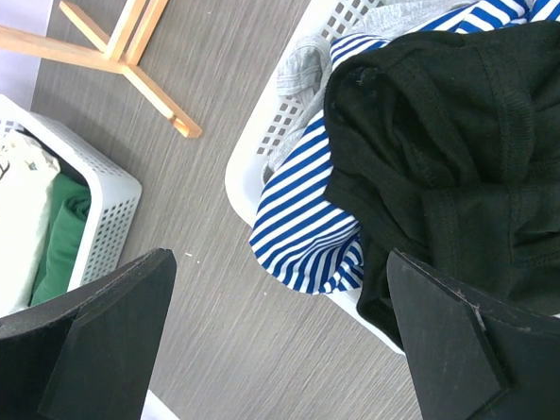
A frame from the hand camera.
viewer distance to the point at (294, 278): 26.9 cm.
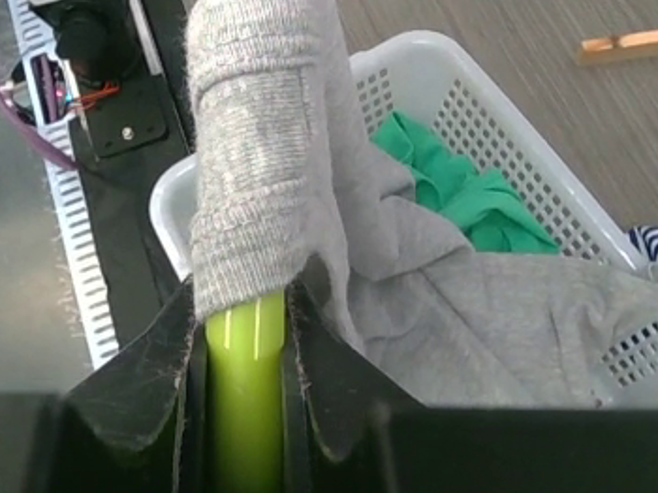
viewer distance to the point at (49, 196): 64.6 cm.
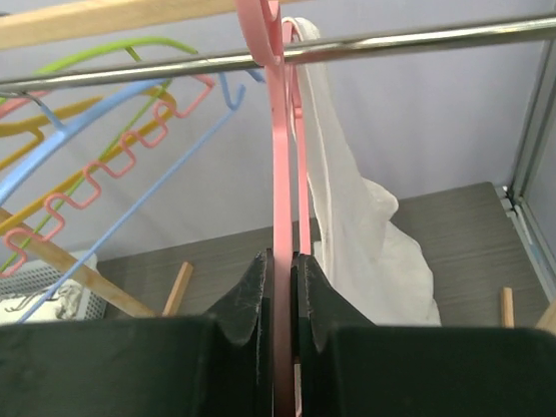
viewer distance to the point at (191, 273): 82.8 cm.
